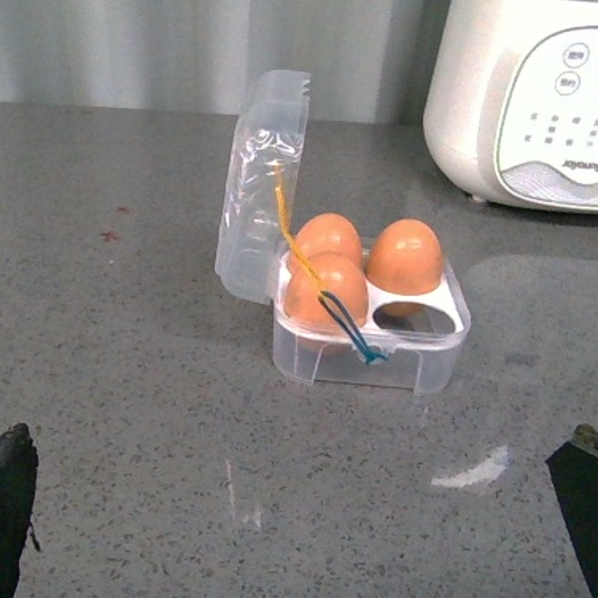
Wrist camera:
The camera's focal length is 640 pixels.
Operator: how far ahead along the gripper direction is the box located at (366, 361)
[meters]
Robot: Still 0.179 meters.
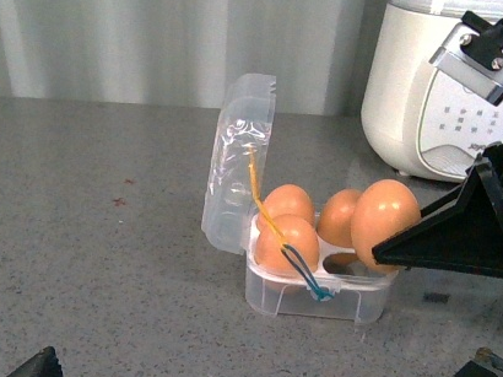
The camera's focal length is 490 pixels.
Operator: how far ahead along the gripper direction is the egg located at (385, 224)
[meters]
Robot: Still 0.186 meters.
